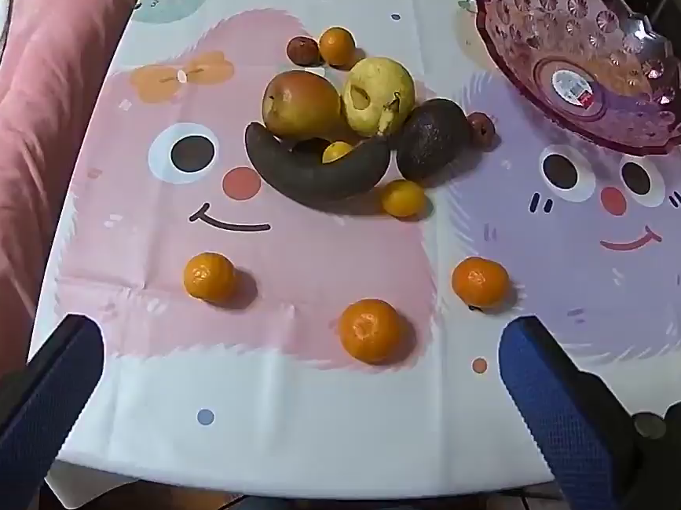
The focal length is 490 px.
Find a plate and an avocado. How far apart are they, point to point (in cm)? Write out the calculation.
Plate: pixel (583, 58), depth ≈ 50.8 cm
Avocado: pixel (436, 132), depth ≈ 39.6 cm
Difference in the image plane ≈ 26.3 cm
Depth difference = 50.8 - 39.6 = 11.2 cm
Distance = √(difference in the image plane² + depth difference²) = √(26.3² + 11.2²) = 28.6 cm
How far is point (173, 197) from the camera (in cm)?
42.2
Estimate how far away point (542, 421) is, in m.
0.085
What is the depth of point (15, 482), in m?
0.067
